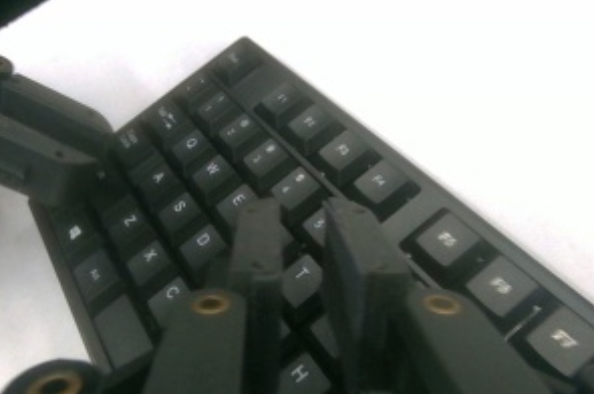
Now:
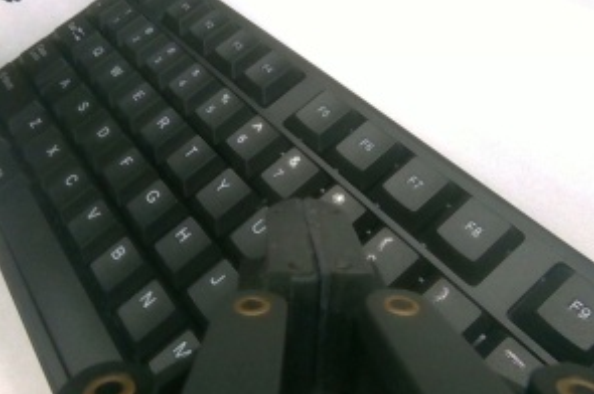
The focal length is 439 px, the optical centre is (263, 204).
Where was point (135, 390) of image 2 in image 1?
on the gripper
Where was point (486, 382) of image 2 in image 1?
on the gripper
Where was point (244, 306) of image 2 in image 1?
on the gripper
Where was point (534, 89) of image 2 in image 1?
out of view
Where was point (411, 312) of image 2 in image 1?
on the gripper
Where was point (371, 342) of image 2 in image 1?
on the gripper
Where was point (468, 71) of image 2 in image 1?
out of view
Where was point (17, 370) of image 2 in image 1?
out of view
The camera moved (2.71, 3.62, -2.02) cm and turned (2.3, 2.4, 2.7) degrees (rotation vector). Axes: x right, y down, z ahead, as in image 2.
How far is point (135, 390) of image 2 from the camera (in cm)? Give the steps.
Same point in image 1: it moves with the camera, so can't triangulate
Depth ≈ 5.6 cm
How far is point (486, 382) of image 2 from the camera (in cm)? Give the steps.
Same point in image 1: it moves with the camera, so can't triangulate
Depth ≈ 5.3 cm
